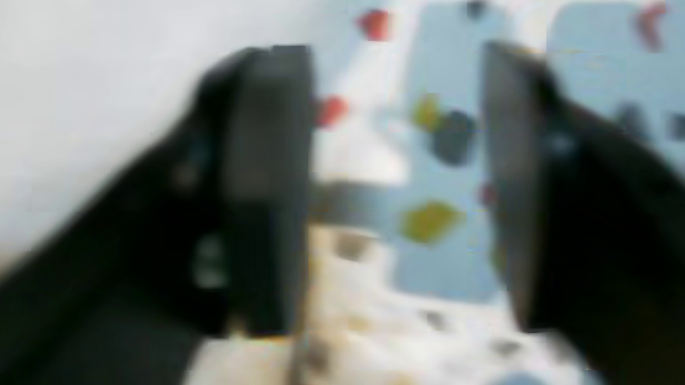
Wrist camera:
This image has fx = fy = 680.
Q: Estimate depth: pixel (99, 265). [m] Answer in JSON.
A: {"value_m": 0.075}
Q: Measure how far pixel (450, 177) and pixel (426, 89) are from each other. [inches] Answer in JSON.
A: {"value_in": 0.9}
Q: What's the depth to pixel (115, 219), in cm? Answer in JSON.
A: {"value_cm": 8.1}
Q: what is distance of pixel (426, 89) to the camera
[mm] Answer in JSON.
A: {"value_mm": 165}
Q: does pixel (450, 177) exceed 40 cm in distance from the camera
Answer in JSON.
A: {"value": false}
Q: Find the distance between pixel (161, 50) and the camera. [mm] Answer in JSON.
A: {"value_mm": 180}
